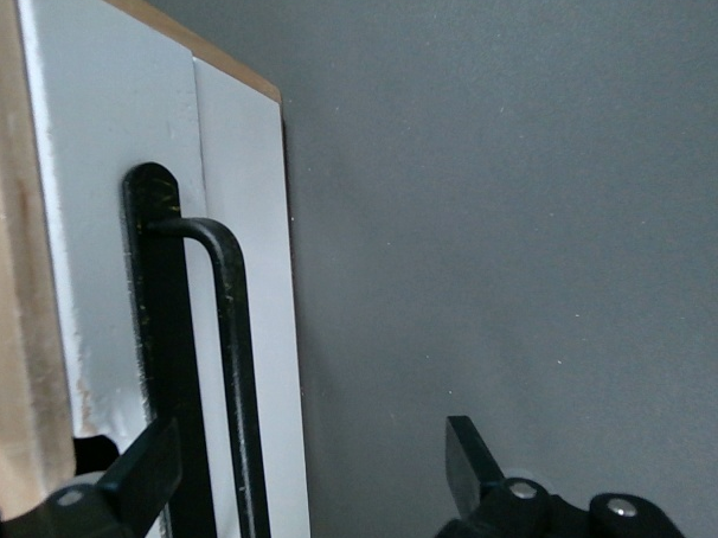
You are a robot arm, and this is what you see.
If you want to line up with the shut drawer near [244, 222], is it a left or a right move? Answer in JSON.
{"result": "left"}
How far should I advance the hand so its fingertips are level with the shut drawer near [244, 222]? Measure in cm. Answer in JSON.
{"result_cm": 9.0}
